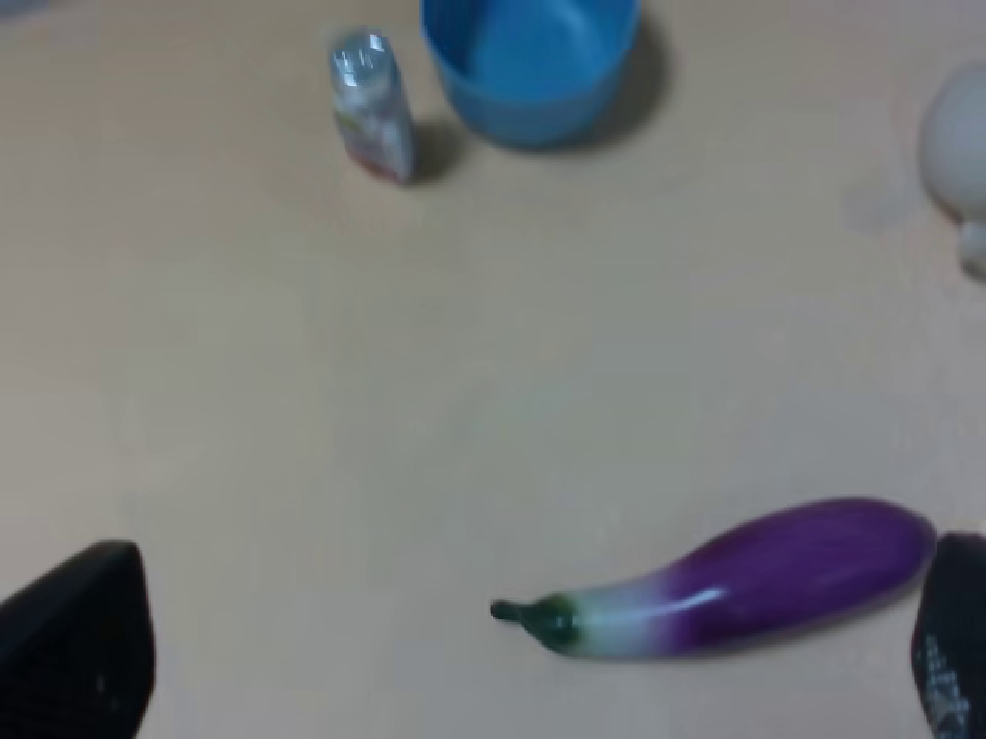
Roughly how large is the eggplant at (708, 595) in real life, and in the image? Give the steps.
Actual size: about 18.1 cm
Edges: (547, 646), (930, 525)
Size in pixels = sqrt((930 - 547)^2 + (646 - 525)^2) = 402 px
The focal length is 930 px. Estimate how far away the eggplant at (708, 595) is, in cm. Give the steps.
Distance from the camera = focal length * actual size / size in pixels = 930 * 18.1 / 402 = 41.9 cm
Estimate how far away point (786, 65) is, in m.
0.572
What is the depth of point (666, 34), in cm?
57.9
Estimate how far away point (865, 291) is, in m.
0.503
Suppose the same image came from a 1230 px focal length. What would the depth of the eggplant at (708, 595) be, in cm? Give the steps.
Distance from the camera = focal length * actual size / size in pixels = 1230 * 18.1 / 402 = 55.4 cm
